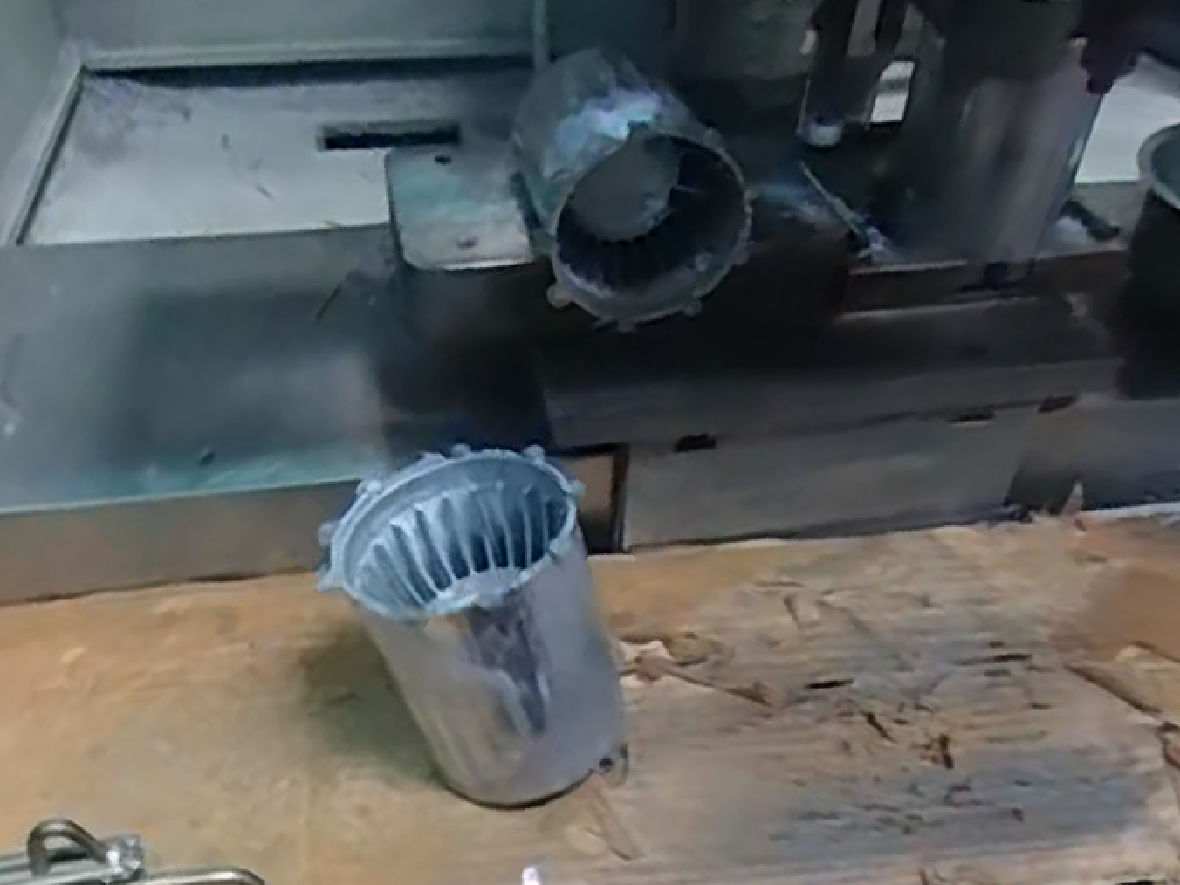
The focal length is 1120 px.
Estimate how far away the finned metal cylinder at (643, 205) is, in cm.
53.9
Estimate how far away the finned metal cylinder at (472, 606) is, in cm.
45.2
